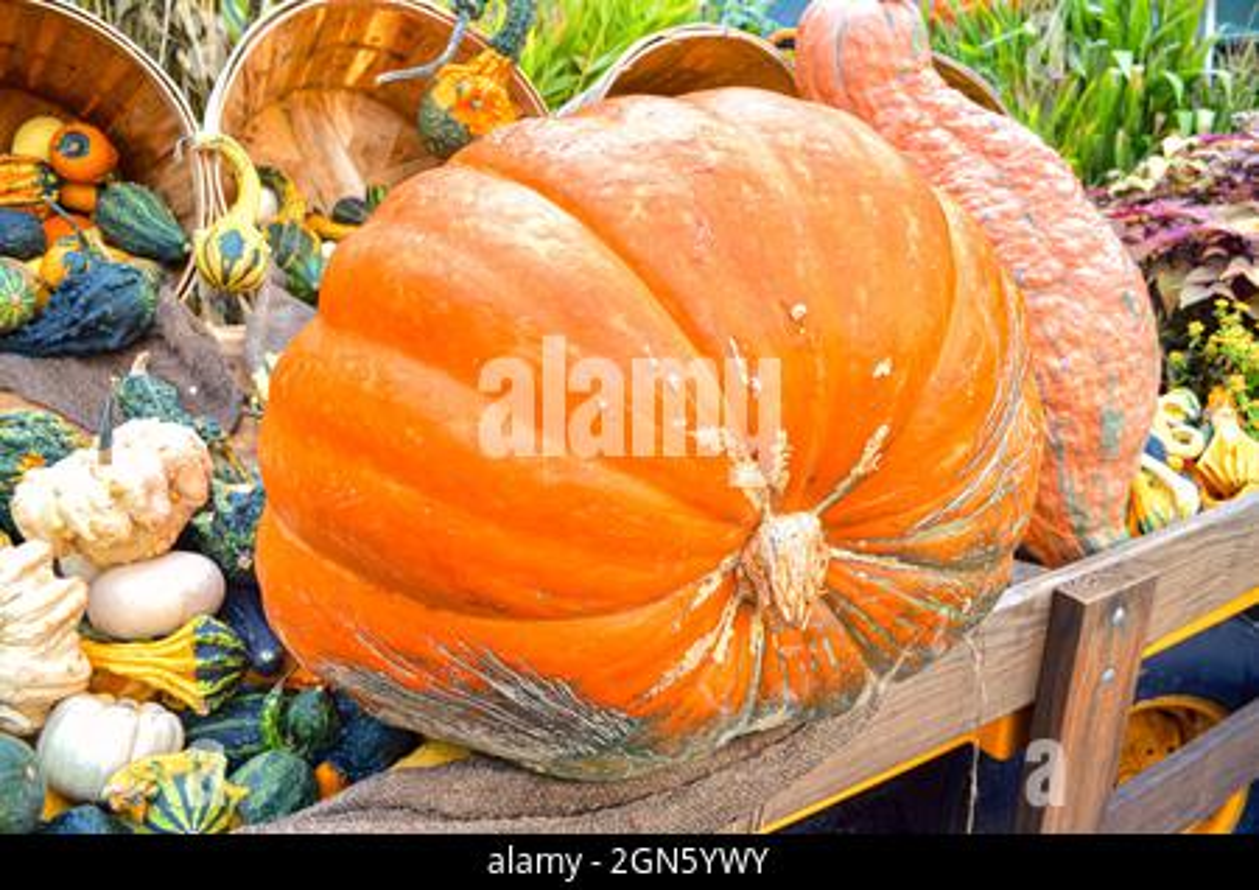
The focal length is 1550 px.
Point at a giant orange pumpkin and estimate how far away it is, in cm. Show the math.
Location: (650, 538)
Edges: (258, 566), (1019, 314)
Size in pixels = sqrt((1019 - 258)^2 + (566 - 314)^2) = 802 px
True size: about 58.3 cm
Distance from the camera = focal length * true size / size in pixels = 1550 * 58.3 / 802 = 112.7 cm
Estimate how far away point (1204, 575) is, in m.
1.656
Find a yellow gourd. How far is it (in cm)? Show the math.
Location: (236, 228)
Edges: (230, 138), (236, 292)
Size in pixels = sqrt((236 - 230)^2 + (292 - 138)^2) = 154 px
True size: about 18.4 cm
Distance from the camera = focal length * true size / size in pixels = 1550 * 18.4 / 154 = 185.2 cm
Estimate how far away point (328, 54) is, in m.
2.100
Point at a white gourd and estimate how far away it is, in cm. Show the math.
Location: (118, 496)
Edges: (20, 530), (208, 463)
Size in pixels = sqrt((208 - 20)^2 + (530 - 463)^2) = 200 px
True size: about 17.4 cm
Distance from the camera = focal length * true size / size in pixels = 1550 * 17.4 / 200 = 134.8 cm
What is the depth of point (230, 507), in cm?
141.6
